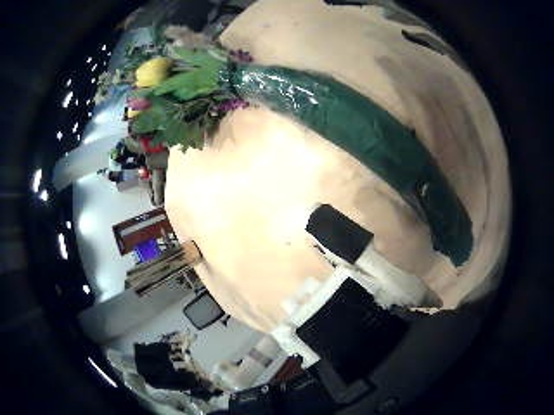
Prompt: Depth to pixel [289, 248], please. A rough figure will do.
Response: 17 centimetres

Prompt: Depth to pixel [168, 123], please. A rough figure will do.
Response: 11 centimetres

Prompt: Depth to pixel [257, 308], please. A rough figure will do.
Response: 32 centimetres

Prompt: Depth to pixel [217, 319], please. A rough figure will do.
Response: 141 centimetres

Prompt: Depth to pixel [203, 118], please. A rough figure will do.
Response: 15 centimetres

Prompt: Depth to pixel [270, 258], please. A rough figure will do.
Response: 20 centimetres

